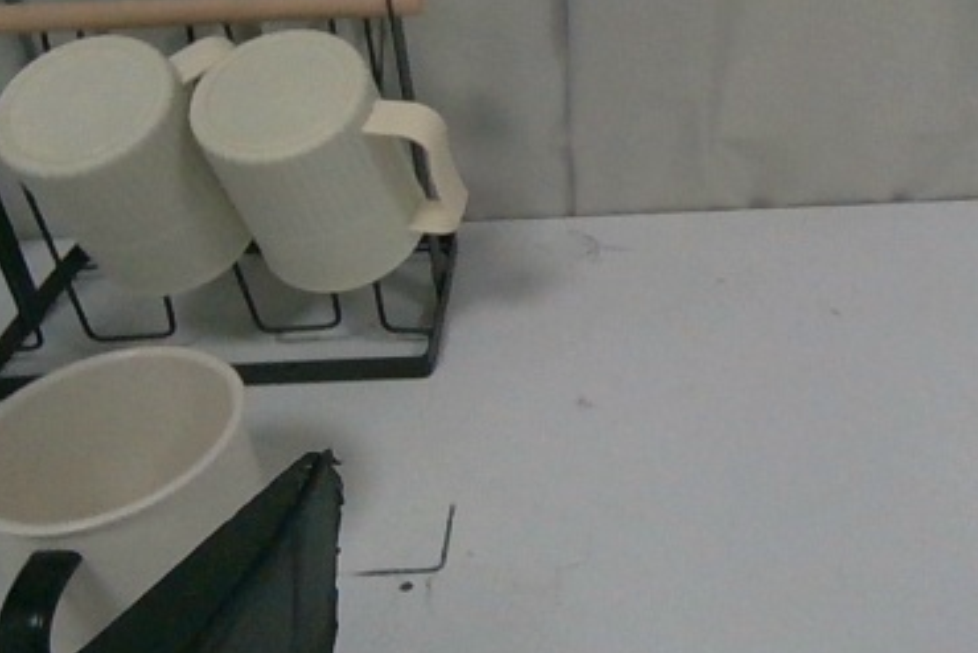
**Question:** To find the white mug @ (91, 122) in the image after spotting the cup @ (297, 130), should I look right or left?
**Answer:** left

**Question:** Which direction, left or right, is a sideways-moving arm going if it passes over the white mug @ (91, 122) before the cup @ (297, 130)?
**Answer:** right

